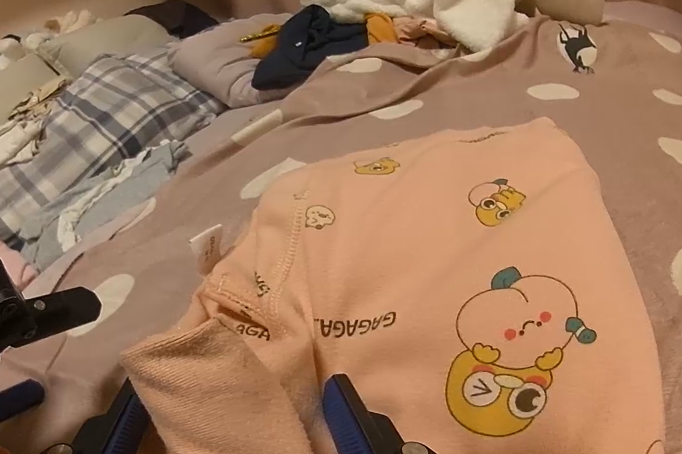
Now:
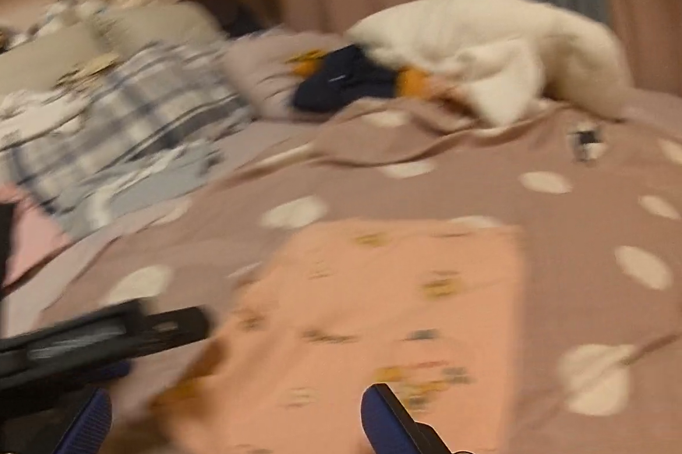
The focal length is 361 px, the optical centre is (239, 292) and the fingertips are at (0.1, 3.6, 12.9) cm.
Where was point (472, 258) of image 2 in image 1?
[521, 157]
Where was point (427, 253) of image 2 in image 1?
[459, 164]
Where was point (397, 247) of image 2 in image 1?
[416, 166]
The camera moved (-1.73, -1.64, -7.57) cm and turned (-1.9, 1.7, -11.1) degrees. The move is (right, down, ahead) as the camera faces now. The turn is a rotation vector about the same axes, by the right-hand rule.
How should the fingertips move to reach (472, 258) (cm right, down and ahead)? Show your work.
Match in image 1: (521, 157)
Lens distortion: too large to triangulate
Depth: about 19.5 cm
Right of the camera: about 14.8 cm
Down from the camera: about -2.2 cm
From the fingertips = (right, down, depth) - fingertips = (14.8, -2.2, 19.5) - (0.1, 3.6, 12.9) = (14.7, -5.8, 6.6) cm
Between the fingers? no
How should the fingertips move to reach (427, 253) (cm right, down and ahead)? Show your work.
Match in image 1: (459, 164)
Lens distortion: too large to triangulate
Depth: about 20.9 cm
Right of the camera: about 12.1 cm
Down from the camera: about -2.5 cm
From the fingertips = (right, down, depth) - fingertips = (12.1, -2.5, 20.9) - (0.1, 3.6, 12.9) = (12.0, -6.1, 8.0) cm
Between the fingers? no
